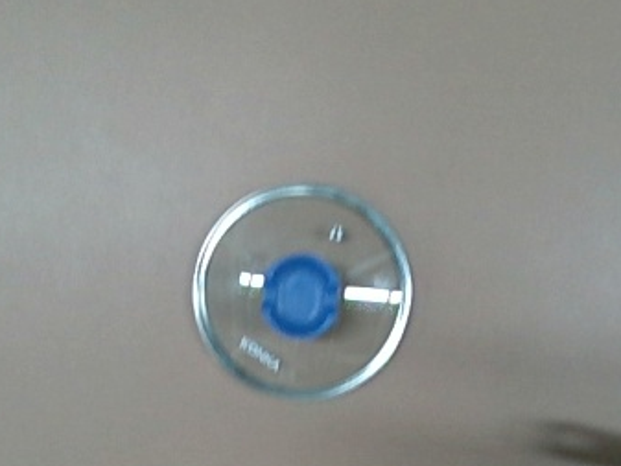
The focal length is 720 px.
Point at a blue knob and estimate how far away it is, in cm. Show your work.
Position in the image: (303, 284)
Opposite edges: (297, 337), (306, 254)
Size in the image = √((306 − 297)² + (337 − 254)²) = 83 px
True size ≈ 6.0 cm
Distance = focal length × true size / size in the image = 720 × 6.0 / 83 = 52.0 cm
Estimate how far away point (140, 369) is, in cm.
57.9
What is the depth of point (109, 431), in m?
0.583
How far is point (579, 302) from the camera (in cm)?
57.4
